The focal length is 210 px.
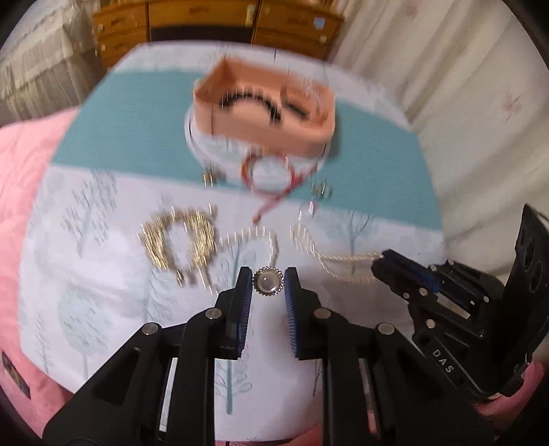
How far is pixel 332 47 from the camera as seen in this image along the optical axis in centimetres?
71.2

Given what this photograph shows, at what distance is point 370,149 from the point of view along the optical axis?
30.7 centimetres

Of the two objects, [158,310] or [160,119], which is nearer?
[158,310]

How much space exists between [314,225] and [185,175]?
15.8cm

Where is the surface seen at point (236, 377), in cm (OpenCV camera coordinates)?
(-3.2, 15.8, 16.1)

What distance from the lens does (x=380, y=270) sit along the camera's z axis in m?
0.147

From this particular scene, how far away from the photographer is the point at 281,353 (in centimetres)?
17.9

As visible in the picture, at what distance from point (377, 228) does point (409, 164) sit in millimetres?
177

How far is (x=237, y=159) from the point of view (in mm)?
246

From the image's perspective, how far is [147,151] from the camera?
0.226 metres

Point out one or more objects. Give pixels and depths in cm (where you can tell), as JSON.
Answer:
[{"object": "round pearl brooch", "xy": [268, 281], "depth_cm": 13.6}, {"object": "pink tray", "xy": [264, 109], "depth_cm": 28.3}, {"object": "red cord bangle", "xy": [270, 171]}, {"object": "strand", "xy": [347, 257]}, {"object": "gold hair comb", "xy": [178, 240], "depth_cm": 19.8}]

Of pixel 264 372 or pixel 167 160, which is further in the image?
pixel 167 160

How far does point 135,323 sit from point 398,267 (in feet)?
0.804

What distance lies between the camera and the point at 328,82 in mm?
360

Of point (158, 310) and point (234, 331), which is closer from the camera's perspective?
point (234, 331)

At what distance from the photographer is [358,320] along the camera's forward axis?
0.205 m

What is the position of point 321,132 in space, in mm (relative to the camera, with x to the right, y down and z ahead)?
(76, -122, 282)

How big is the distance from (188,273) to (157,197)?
0.091 metres
